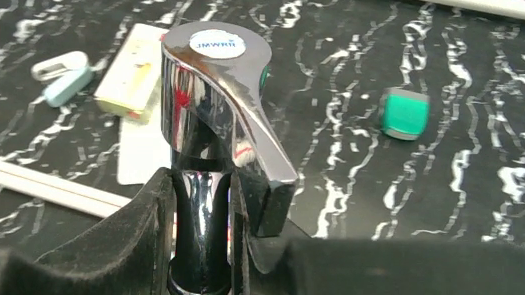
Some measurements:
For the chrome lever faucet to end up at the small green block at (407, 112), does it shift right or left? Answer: Right.
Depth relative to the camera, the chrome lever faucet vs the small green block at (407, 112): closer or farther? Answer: Closer.
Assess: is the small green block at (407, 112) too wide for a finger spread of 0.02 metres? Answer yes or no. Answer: Yes.
